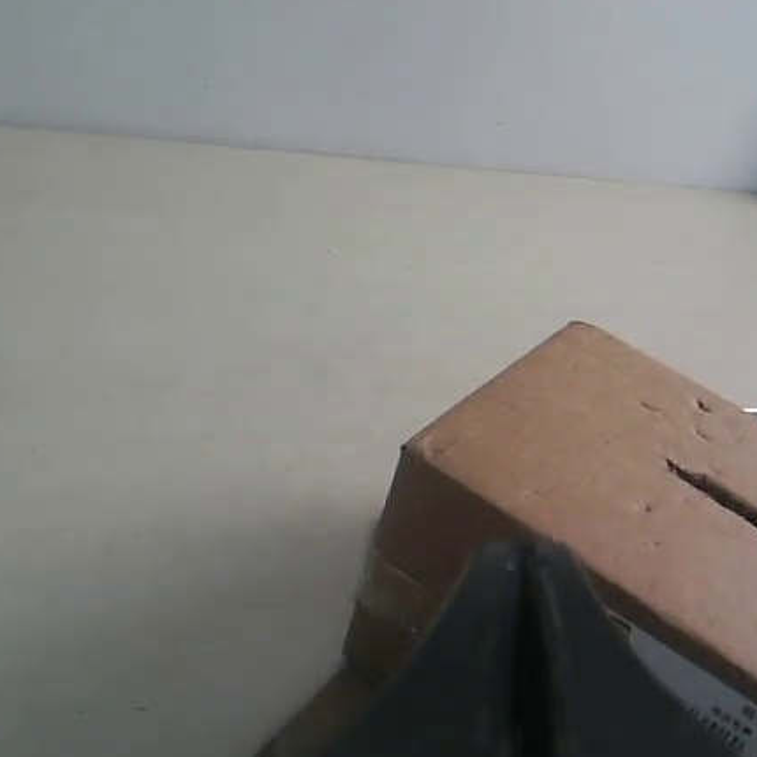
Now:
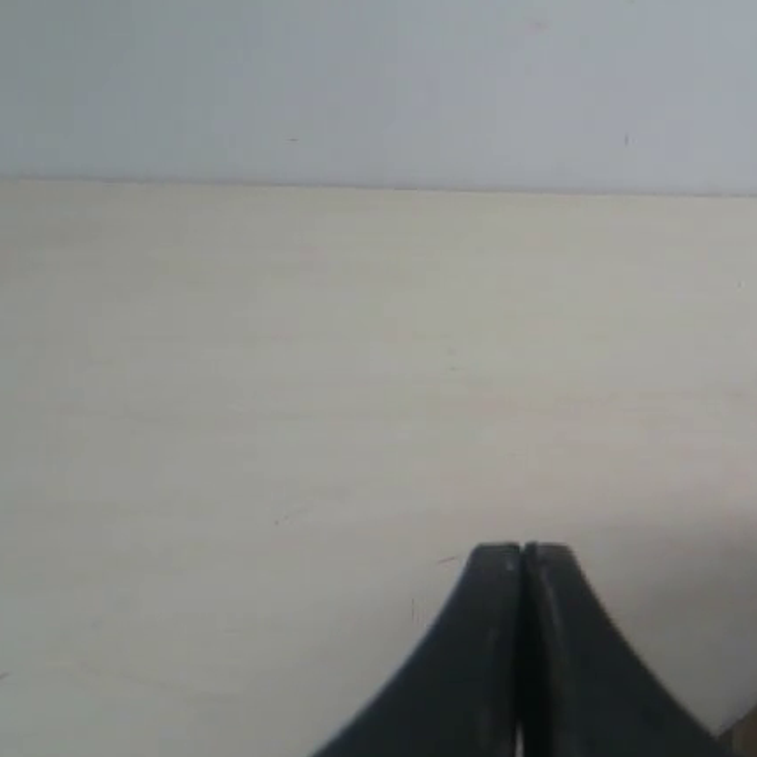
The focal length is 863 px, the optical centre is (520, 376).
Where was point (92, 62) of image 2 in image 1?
out of view
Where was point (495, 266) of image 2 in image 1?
[35, 220]
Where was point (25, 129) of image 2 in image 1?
out of view
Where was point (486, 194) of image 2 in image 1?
[30, 130]
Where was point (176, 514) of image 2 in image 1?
out of view
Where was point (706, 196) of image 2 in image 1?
[300, 152]
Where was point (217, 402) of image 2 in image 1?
out of view
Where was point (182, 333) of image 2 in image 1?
out of view
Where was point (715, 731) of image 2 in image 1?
[261, 740]
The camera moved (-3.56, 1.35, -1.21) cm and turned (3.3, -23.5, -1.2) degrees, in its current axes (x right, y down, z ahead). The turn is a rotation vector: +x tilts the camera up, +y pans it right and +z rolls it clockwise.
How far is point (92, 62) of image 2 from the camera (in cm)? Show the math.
Same point in image 1: out of view, so can't triangulate
Depth ~ 59.1 cm
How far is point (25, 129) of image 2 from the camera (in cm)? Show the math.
Same point in image 1: out of view, so can't triangulate
Depth ~ 61.1 cm
